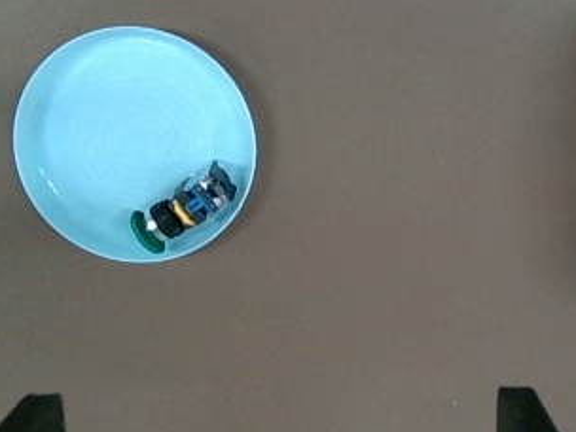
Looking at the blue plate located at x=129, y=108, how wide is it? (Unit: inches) 7.2
